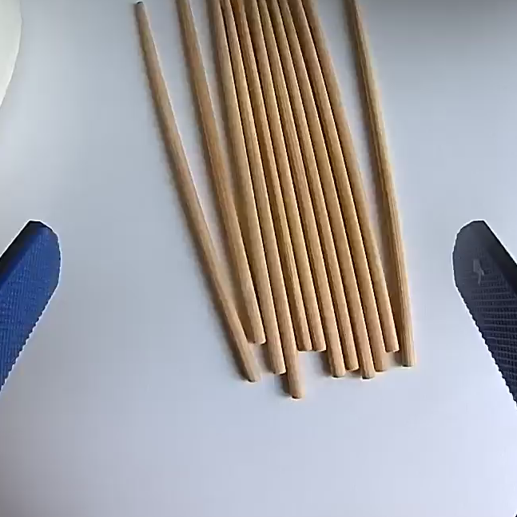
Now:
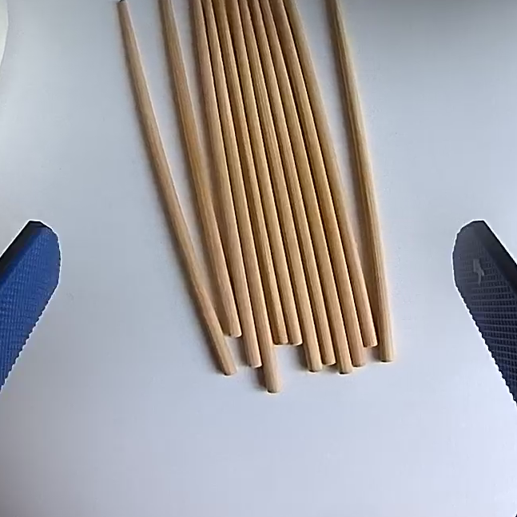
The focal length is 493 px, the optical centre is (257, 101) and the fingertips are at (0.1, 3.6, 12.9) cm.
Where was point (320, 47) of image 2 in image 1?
[341, 53]
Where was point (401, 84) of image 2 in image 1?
[420, 89]
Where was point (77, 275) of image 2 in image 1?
[93, 280]
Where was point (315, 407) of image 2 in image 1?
[334, 412]
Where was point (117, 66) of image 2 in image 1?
[136, 69]
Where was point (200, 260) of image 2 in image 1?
[223, 266]
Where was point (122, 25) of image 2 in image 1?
[140, 28]
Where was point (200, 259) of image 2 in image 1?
[224, 265]
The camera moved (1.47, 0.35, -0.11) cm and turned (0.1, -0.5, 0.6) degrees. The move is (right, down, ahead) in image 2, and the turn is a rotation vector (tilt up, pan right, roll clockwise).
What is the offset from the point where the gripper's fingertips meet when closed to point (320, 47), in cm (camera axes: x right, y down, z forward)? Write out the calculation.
Same point in image 1: (341, 53)
Lens distortion: small
Corrected for the turn = (341, 53) rotated by (-0.1, 0.5, -0.6) degrees = (345, 53)
Parallax in x = 345 - 320 = 25 px
Pixels from centre = 345 - 257 = 88 px
Depth = (focal length * move right - pixels from centre * move ahead) / parallax = (493 * 1.47 - 88 * (-0.11)) / 25 = (724.71 - (-9.68)) / 25 = 734.39 / 25 = 29.4 cm
Right of the camera = (x - centre x) * depth / focal length = (320 - 257) * 29.4 / 493 = 3.8 cm
Down from the camera = (y - centre y) * depth / focal length = (47 - 101) * 29.4 / 493 = -3.2 cm
Offset = (right, down, depth) - fingertips = (3.8, -3.2, 29.4) - (0.1, 3.6, 12.9) = (3.7, -6.8, 16.5) cm
Between the fingers? no
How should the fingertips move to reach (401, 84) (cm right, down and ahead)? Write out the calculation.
Same point in image 1: (420, 89)
Lens distortion: too large to triangulate
Depth: about 28.2 cm
Right of the camera: about 8.5 cm
Down from the camera: about -1.0 cm
Offset = (right, down, depth) - fingertips = (8.5, -1.0, 28.2) - (0.1, 3.6, 12.9) = (8.4, -4.6, 15.3) cm
Between the fingers? no
